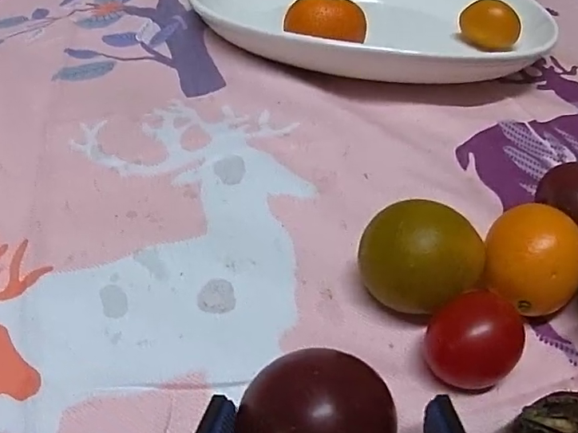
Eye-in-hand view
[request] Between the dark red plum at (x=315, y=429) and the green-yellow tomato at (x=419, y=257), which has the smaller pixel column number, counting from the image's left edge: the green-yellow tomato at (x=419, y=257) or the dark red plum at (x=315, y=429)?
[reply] the dark red plum
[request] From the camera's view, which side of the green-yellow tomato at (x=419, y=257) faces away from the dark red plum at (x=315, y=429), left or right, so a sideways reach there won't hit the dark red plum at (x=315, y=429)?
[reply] right
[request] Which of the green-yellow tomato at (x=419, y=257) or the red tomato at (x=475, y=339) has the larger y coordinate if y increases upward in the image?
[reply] the green-yellow tomato
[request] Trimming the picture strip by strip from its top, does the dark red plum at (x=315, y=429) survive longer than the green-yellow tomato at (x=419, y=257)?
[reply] yes
